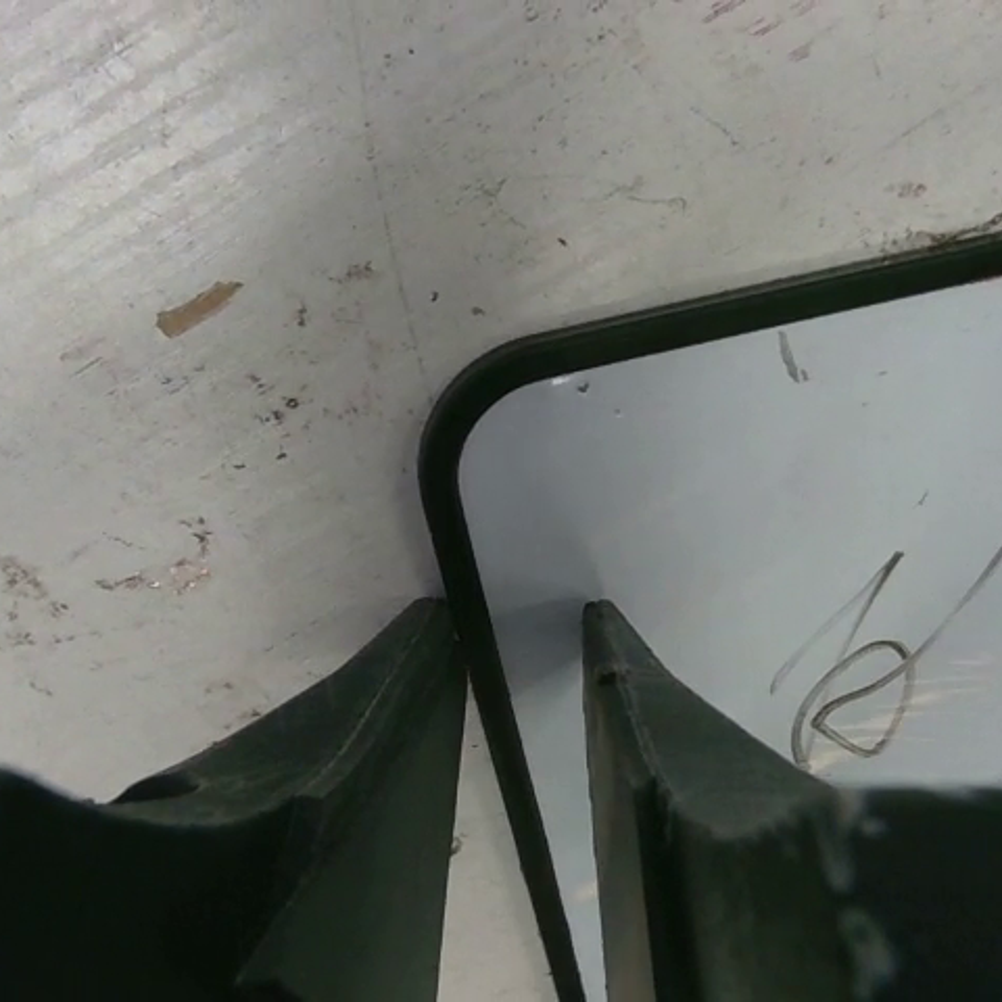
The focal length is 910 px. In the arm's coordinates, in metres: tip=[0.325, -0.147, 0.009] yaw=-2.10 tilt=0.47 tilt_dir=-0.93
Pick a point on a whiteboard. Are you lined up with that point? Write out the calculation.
Whiteboard: pixel (802, 485)
Going straight down, the gripper lands at: (514, 604)
Offset right in the picture ≈ 0.049 m
Offset up in the picture ≈ 0.019 m
Picture right, in the arm's axes = (cos(yaw), sin(yaw)) = (cos(-2.10), sin(-2.10)) = (-0.505, -0.863)
Picture up, in the arm's axes = (-sin(yaw), cos(yaw)) = (0.863, -0.505)
Move = offset right · picture right + offset up · picture up = 0.049 · (-0.505, -0.863) + 0.019 · (0.863, -0.505) = (-0.008, -0.052) m
Goal = tip + move = (0.325, -0.147) + (-0.008, -0.052) = (0.317, -0.199) m
Distance to move = √((-0.008)² + (-0.052)²) = 0.053 m
Lined up (within 0.02 m)? 0.053 ≥ 0.02, so no
